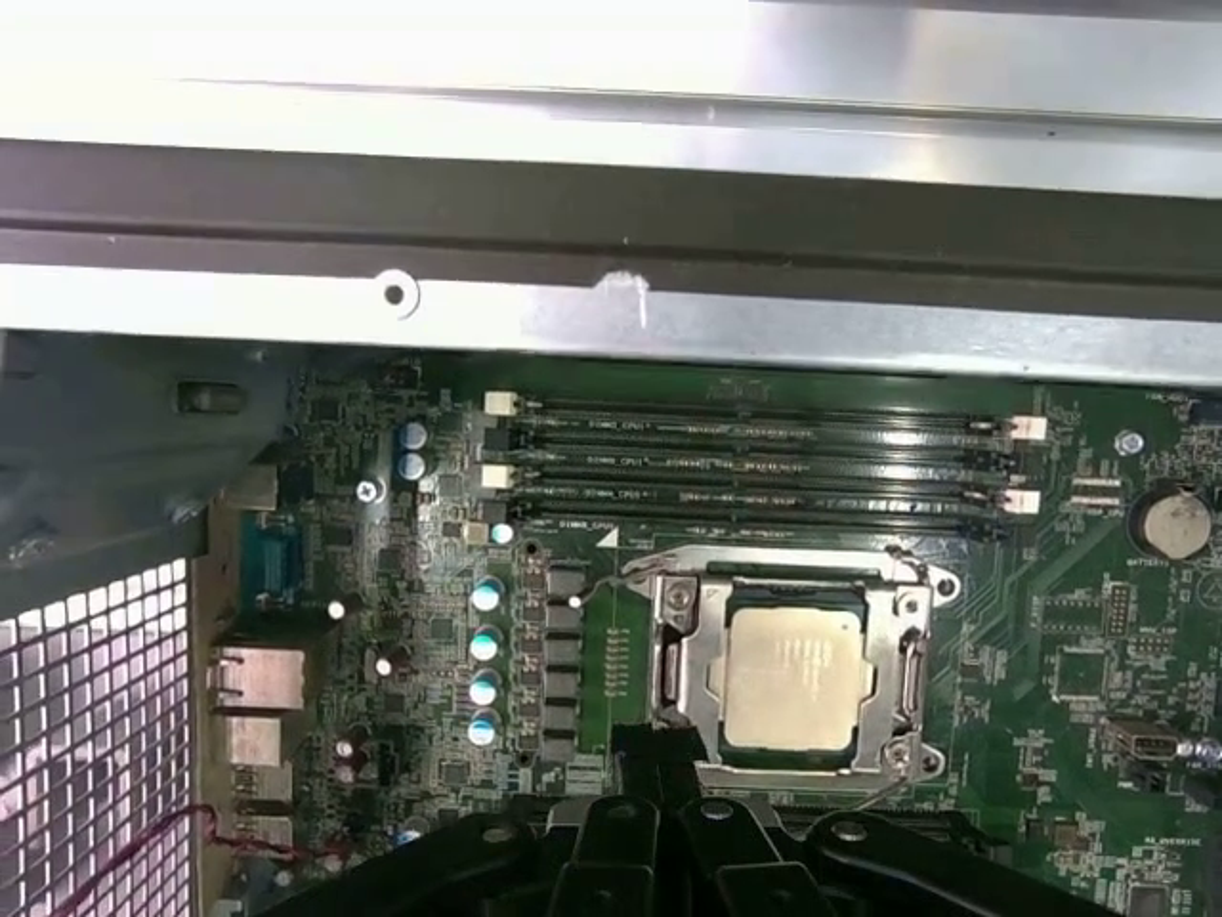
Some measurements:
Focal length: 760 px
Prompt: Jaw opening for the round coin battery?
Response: 2.4cm.

